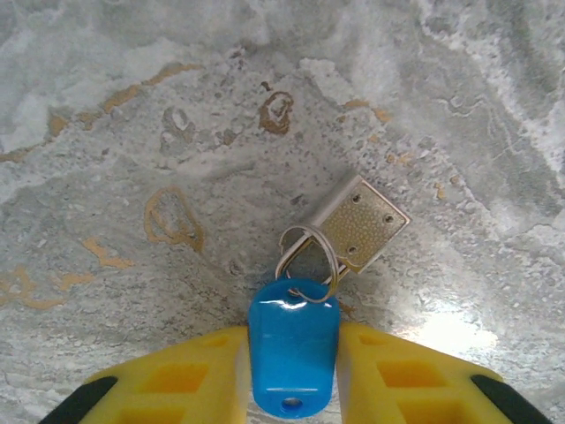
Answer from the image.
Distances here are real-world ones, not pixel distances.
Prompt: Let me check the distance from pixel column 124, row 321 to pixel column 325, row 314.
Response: About 2.1 inches.

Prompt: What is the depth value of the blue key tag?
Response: About 3.4 inches.

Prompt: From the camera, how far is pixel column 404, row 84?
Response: About 2.8 inches.

